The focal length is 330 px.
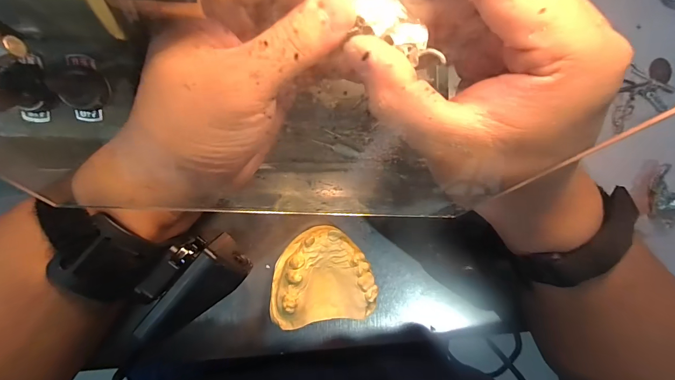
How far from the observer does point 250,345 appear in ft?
0.80

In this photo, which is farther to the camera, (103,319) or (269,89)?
(103,319)

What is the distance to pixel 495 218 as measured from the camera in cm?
16.6

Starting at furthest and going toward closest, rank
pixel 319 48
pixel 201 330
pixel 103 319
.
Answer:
pixel 201 330 → pixel 103 319 → pixel 319 48

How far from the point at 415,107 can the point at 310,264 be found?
0.431ft

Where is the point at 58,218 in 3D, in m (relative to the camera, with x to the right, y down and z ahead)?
(-0.125, 0.013, 0.148)

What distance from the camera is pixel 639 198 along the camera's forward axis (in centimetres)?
29.3

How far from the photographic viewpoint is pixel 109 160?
0.491 ft

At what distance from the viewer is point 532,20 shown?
0.10 metres

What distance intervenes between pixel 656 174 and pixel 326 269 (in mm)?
301

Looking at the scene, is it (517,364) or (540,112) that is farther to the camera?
(517,364)

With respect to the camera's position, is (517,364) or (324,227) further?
(517,364)

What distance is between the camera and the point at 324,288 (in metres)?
0.23

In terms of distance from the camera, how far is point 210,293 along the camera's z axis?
0.623ft

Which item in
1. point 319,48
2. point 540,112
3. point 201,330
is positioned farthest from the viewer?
point 201,330

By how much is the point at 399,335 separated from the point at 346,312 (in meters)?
0.06

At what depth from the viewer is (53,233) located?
14.8cm

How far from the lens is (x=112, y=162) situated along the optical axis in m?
0.15

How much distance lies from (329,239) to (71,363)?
0.17 meters

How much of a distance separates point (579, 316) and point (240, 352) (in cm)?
22.3

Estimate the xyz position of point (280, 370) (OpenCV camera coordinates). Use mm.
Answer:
(-48, 151, 276)

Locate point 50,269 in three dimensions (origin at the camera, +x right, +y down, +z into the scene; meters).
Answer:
(-0.128, 0.036, 0.147)

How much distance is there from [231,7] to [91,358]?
0.728ft
